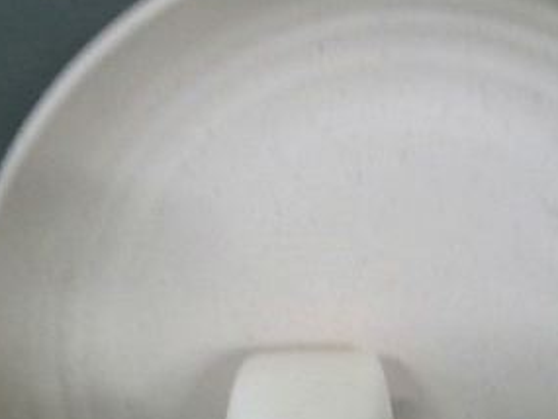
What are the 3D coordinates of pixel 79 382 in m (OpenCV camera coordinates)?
(-0.048, 0.042, 0.187)

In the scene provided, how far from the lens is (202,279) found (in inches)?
7.42

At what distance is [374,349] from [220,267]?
43 mm

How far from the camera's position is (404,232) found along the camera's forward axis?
0.181 m

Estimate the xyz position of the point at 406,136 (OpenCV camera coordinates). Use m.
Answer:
(0.030, -0.017, 0.177)

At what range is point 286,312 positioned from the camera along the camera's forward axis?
0.616 ft

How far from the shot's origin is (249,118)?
18.0cm

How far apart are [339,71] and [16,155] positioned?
0.243 ft

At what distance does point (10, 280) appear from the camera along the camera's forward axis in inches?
7.01

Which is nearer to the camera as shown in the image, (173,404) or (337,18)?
(337,18)

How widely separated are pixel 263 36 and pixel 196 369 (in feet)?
0.273

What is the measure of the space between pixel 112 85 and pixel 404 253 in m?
0.078

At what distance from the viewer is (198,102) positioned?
17.8cm

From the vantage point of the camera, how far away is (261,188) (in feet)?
0.603

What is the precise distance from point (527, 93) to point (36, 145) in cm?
11.1

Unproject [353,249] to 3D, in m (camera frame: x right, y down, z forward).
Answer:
(0.018, 0.010, 0.183)

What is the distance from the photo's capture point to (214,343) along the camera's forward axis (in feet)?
0.626

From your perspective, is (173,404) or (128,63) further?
(173,404)

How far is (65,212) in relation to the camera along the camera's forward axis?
18.0cm

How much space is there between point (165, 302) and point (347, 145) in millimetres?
59
